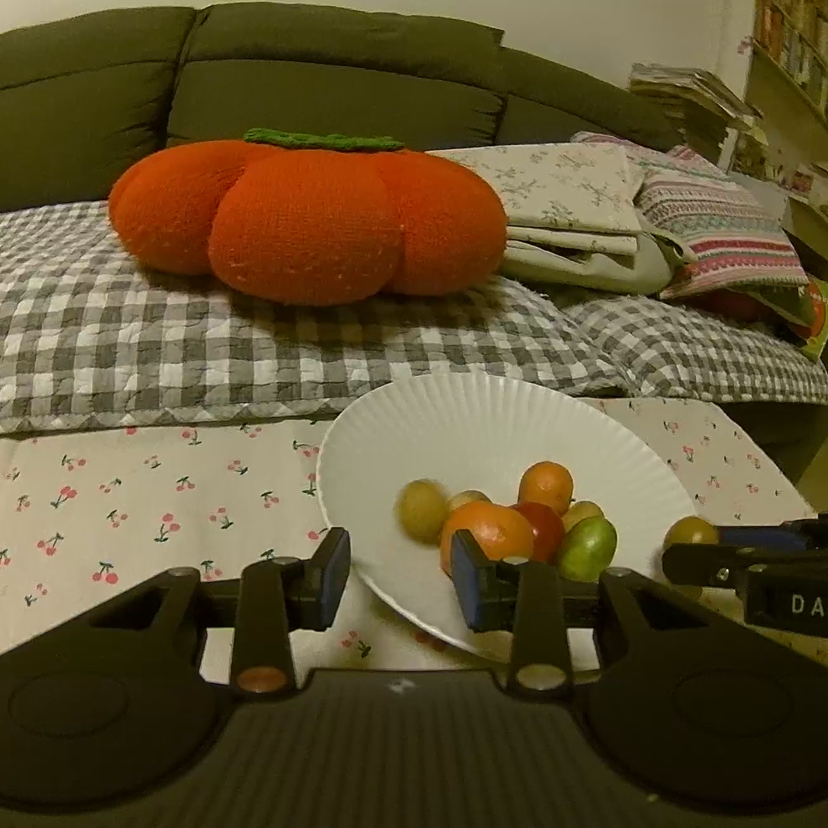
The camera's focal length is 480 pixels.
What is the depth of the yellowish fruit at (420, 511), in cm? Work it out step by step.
Real size: about 3.0 cm
Endpoints: (411, 537), (432, 481)
Size in the image = sqrt((432 - 411)^2 + (537 - 481)^2) = 60 px
Distance = focal length * real size / size in the image = 480 * 3.0 / 60 = 24.0 cm
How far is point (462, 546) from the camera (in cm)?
13.6
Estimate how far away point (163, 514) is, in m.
0.23
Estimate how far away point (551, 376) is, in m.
0.37
